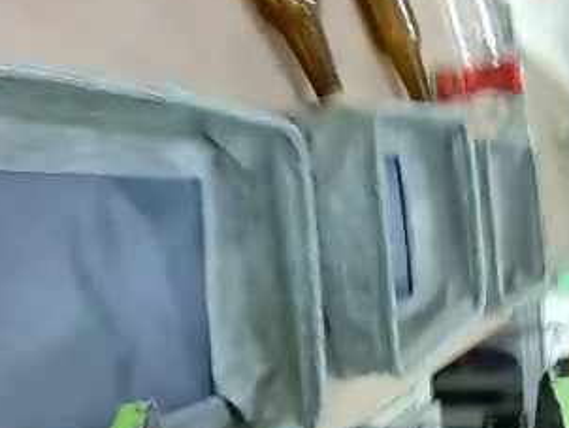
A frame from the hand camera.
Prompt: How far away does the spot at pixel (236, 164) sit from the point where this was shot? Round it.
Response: Its depth is about 19 in.

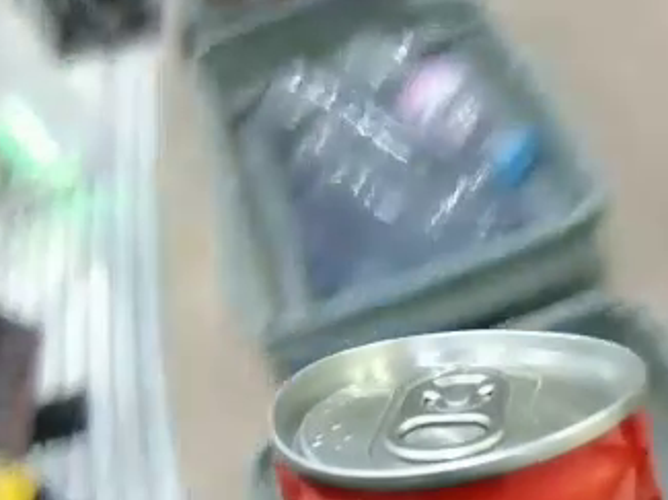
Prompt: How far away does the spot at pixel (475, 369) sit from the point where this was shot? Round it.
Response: Its depth is about 5 in.

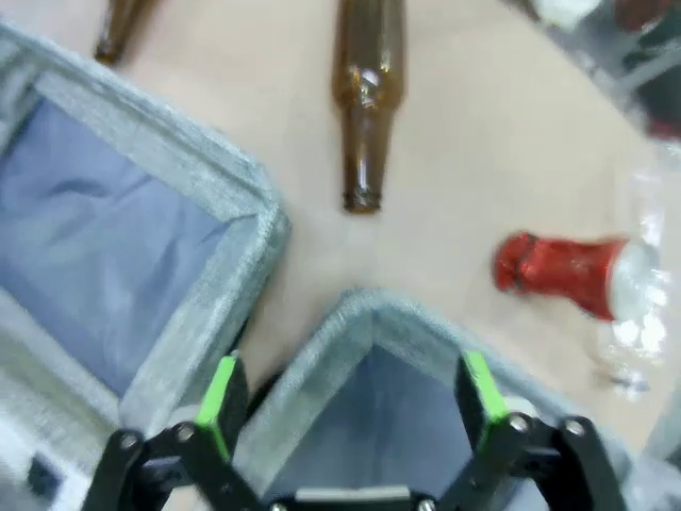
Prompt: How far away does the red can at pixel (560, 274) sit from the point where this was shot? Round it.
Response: Its depth is about 8 in.

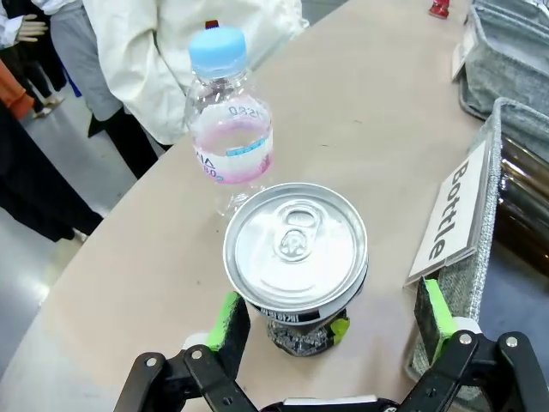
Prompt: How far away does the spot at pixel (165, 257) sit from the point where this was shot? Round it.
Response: Its depth is about 11 in.

